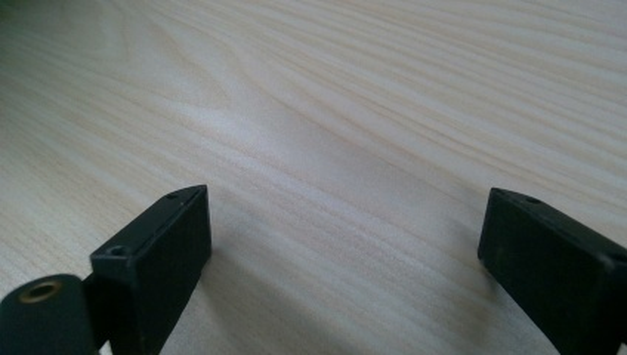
Point column 561, row 164 appears at a camera distance of 4.5 inches.
The camera sees point column 161, row 136 at a depth of 4.8 inches.
The camera depth at point column 343, row 142 is 4.7 inches.
The range from the camera to point column 164, row 30 is 5.9 inches.
Point column 608, row 197 appears at a camera distance of 4.2 inches.
